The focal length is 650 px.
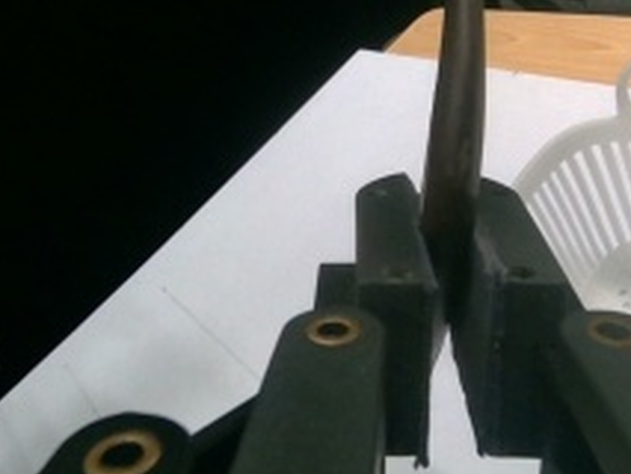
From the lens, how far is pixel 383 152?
0.505 metres

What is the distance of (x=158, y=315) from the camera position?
0.519m

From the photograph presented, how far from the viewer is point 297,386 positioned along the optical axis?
0.205 ft

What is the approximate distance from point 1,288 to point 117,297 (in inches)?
26.07

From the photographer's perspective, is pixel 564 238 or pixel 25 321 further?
pixel 25 321

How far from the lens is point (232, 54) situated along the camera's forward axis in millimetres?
1228

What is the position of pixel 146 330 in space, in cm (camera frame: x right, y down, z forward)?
(-12.9, 7.1, 51.6)

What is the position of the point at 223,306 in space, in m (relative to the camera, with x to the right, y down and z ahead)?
(-0.066, 0.050, 0.485)

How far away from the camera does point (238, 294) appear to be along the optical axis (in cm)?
48.5

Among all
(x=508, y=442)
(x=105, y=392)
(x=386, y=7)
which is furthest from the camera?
(x=386, y=7)

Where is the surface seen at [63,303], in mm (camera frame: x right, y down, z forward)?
(-443, 116, 1194)

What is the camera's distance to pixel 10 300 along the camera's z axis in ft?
3.738

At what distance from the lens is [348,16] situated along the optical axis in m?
1.354

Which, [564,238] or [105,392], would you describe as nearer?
[564,238]

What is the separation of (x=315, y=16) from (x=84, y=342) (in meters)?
0.950

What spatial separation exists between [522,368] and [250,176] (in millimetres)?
520

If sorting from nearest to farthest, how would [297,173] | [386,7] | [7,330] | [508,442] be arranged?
1. [508,442]
2. [297,173]
3. [7,330]
4. [386,7]

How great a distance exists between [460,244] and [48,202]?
3.725 ft

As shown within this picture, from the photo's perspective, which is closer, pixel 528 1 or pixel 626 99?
pixel 626 99

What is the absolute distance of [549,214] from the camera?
0.293 metres

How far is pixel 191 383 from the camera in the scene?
450mm

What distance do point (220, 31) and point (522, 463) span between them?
1.062 m

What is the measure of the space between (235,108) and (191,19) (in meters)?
0.189
